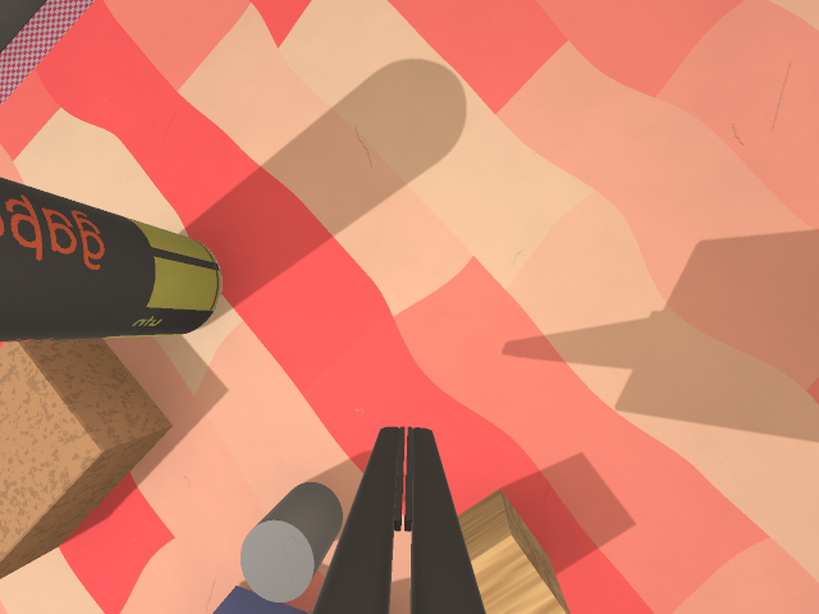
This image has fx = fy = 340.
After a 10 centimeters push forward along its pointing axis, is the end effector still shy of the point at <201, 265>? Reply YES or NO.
NO

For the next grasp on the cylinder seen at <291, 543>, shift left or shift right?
left

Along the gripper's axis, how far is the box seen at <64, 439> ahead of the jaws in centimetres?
1.9 centimeters

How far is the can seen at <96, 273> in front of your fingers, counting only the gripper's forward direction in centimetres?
1.9 centimeters

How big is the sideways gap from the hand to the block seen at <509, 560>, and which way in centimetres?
3.7 centimeters to the right

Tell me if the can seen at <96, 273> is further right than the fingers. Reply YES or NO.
NO

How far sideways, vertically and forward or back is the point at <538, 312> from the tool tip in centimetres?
6.0 centimeters to the right, 2.1 centimeters up, 5.4 centimeters forward

